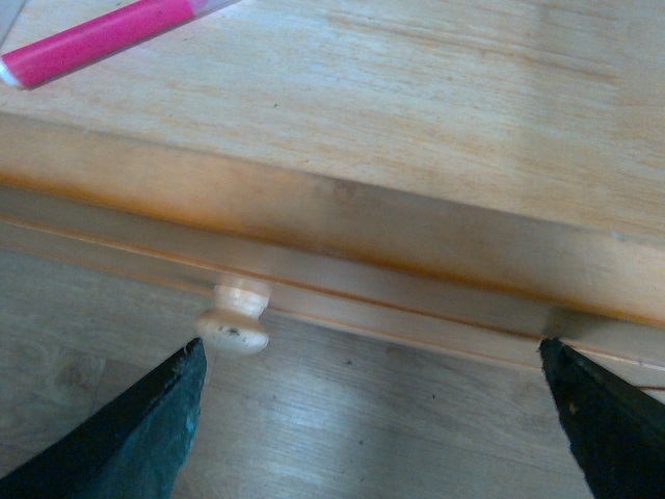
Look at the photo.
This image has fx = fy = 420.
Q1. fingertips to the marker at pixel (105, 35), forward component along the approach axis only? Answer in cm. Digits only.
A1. 13.9

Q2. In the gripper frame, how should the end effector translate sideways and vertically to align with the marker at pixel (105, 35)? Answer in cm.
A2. left: 11.4; up: 6.2

